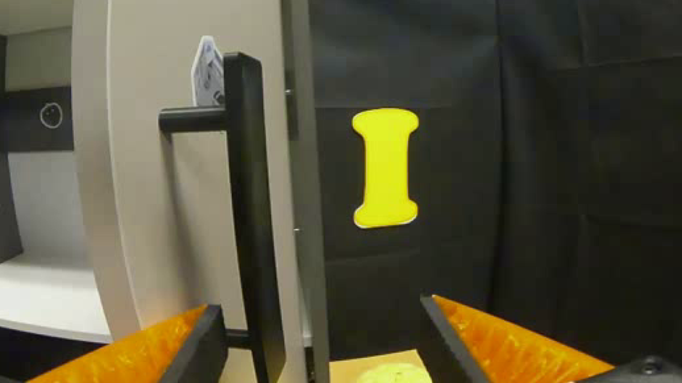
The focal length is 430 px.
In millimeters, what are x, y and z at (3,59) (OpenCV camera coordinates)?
(-563, -221, 501)

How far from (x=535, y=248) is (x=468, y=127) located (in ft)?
1.344

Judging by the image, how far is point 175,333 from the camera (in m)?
0.127

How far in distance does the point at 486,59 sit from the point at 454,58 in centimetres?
9.9

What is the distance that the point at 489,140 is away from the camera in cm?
109.0

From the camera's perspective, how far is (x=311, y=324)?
1.342 feet

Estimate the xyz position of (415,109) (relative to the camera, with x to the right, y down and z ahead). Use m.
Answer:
(0.191, -0.229, 1.037)

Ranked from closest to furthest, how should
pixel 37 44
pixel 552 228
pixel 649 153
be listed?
1. pixel 37 44
2. pixel 649 153
3. pixel 552 228

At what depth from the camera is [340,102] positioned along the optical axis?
99.3cm

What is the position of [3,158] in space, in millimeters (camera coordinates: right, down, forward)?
(-554, -33, 532)

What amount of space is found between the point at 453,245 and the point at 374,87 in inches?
20.89

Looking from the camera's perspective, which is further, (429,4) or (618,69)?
(429,4)

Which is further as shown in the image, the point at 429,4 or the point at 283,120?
the point at 429,4

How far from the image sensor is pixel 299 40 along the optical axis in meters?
0.346

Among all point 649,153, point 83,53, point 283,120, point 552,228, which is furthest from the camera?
point 552,228

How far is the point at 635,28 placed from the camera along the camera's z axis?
649mm

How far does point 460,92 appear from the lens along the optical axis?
3.448ft

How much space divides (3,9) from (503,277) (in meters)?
1.308

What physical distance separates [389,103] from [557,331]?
0.808m

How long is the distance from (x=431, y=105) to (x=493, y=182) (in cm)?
30.1

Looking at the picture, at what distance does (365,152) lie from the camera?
103.2cm

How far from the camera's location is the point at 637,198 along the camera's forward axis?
2.359ft

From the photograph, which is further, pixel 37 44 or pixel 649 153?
pixel 649 153
